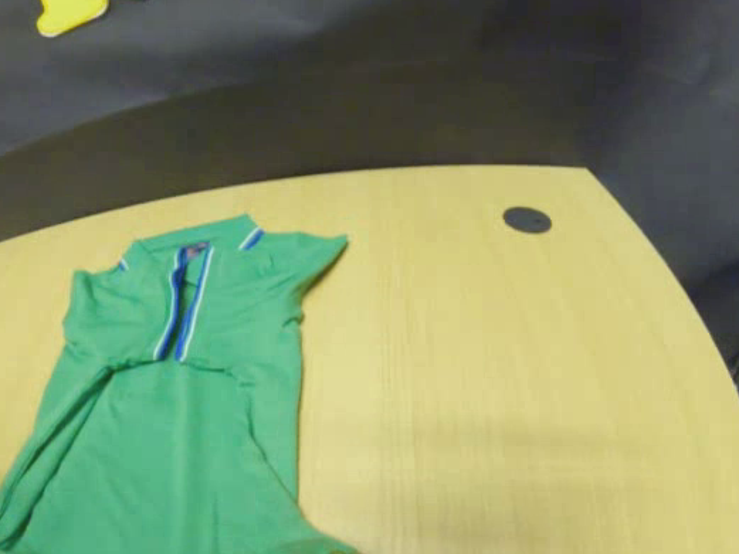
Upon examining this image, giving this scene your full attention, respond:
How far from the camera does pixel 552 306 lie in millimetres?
380

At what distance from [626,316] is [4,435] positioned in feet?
1.905

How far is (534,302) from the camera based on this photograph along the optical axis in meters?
0.385

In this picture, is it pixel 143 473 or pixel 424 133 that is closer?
pixel 143 473

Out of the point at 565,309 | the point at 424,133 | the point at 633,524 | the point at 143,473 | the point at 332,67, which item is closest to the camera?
the point at 633,524

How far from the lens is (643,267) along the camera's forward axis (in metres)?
0.418

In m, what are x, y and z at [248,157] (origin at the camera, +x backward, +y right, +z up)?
(-0.572, -0.148, 0.184)

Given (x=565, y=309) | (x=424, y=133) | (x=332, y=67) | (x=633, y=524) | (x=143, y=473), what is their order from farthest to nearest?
(x=424, y=133) > (x=332, y=67) > (x=565, y=309) > (x=143, y=473) > (x=633, y=524)

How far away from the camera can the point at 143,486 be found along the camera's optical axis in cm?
25.5

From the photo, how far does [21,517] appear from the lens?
21.6 cm

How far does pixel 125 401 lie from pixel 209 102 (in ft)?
1.320

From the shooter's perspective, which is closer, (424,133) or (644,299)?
(644,299)

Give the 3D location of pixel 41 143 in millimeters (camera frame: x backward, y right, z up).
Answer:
(-504, -437, 250)

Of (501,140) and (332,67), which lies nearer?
(332,67)

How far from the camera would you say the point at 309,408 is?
0.313 meters

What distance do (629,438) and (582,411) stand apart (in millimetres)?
44

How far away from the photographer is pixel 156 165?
56.6 cm

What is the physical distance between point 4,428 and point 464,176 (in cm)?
61.6

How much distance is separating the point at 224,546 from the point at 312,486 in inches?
2.86

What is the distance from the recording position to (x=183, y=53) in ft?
1.443

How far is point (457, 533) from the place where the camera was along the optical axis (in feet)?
0.753

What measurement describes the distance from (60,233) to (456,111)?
1.983 ft

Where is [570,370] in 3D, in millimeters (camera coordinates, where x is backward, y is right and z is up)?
(-324, 158, -72)
